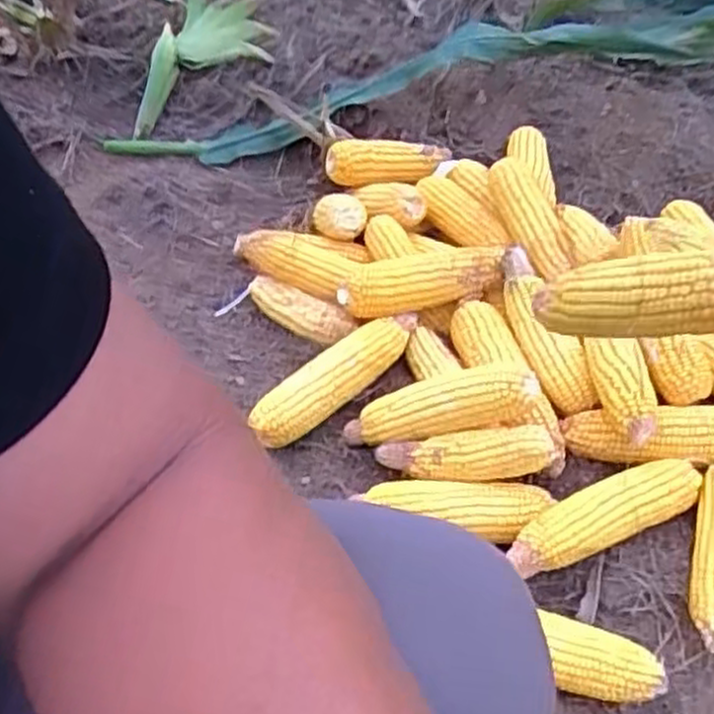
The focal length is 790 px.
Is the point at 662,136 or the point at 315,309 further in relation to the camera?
the point at 662,136

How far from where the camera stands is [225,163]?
126.1 centimetres

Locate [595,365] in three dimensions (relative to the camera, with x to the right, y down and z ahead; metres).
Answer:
(0.239, 0.009, 0.783)

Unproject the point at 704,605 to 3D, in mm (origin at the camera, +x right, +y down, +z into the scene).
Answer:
(300, 215, 666)

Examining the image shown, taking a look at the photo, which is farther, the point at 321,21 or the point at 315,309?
the point at 321,21

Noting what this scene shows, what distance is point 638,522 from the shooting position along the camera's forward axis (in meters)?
0.721

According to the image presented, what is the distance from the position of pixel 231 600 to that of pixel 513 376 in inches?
22.08

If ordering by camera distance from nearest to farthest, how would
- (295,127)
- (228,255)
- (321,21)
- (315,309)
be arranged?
(315,309), (228,255), (295,127), (321,21)

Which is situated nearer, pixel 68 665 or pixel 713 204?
pixel 68 665

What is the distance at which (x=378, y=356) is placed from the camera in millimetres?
852

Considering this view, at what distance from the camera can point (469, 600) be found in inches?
11.79

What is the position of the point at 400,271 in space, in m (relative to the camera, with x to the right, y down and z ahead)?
(0.049, -0.096, 0.886)

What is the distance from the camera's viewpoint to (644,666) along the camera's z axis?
0.640m

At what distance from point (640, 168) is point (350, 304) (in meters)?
0.528

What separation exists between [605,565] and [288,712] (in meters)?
0.592

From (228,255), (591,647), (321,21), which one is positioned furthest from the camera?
(321,21)

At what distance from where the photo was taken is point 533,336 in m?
0.862

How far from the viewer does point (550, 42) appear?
115.3 cm

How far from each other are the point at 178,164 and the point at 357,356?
60.2cm

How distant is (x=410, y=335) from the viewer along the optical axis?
0.890 m

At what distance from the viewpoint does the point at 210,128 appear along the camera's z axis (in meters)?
1.312

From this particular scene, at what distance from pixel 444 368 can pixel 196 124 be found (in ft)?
2.248

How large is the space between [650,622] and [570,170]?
2.143 feet
